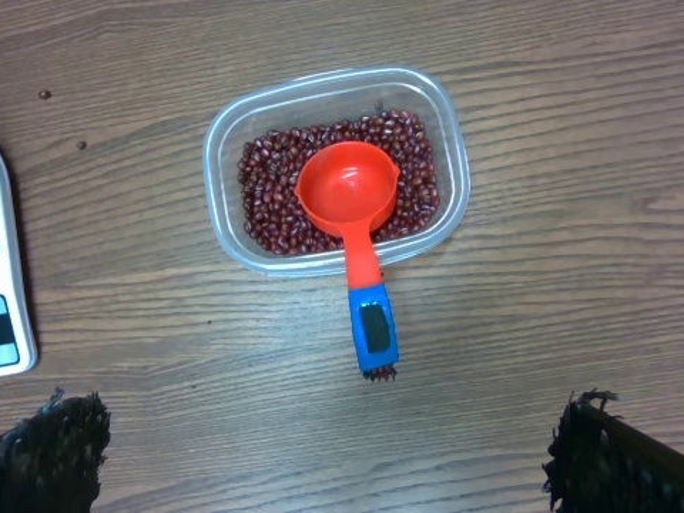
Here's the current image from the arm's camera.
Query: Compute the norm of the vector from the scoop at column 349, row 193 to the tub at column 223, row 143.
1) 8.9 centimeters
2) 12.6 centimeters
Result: 1) 8.9 centimeters
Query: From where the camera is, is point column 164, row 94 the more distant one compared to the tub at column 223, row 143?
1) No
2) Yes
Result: 2) Yes
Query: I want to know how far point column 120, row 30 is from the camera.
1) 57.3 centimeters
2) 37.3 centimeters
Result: 2) 37.3 centimeters
